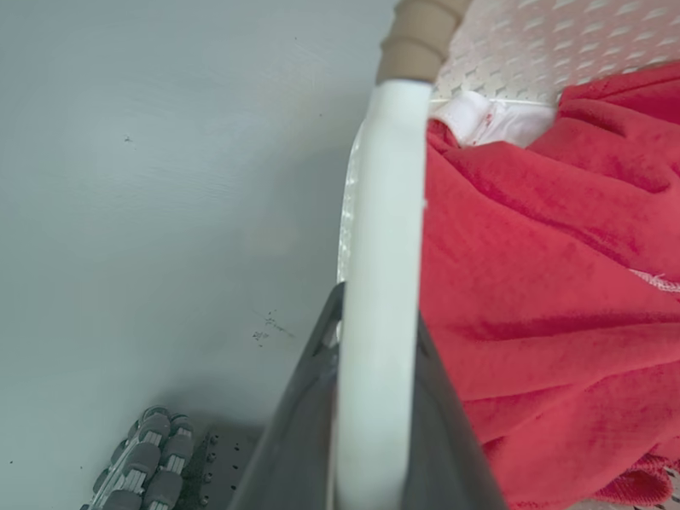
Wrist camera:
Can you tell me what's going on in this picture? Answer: A blurry white bar with a tan ribbed end crosses the view in front of a dark gripper, with crumpled red fabric in a white perforated basket on the right and grey roller wheels at the lower left.
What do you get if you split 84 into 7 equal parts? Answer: 12 in each part
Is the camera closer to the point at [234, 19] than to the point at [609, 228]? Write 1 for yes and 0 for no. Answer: 0
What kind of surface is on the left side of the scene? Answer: A smooth, plain grey floor
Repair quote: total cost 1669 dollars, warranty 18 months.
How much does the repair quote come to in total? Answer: The repair quote comes to 1669 dollars.
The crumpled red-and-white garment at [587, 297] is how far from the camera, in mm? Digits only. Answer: 153
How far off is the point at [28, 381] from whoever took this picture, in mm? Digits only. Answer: 364
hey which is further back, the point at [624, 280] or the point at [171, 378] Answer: point at [171, 378]
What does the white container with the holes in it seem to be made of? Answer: Plastic
